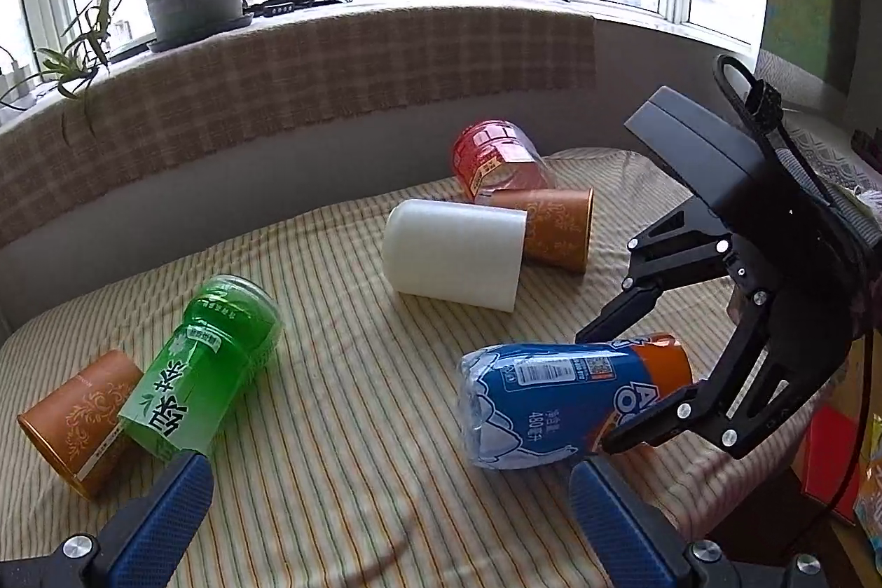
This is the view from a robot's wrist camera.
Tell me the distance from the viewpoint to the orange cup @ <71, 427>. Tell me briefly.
19.4 cm or so.
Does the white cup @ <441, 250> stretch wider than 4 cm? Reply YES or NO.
YES
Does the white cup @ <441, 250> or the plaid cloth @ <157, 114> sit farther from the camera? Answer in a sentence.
I think the plaid cloth.
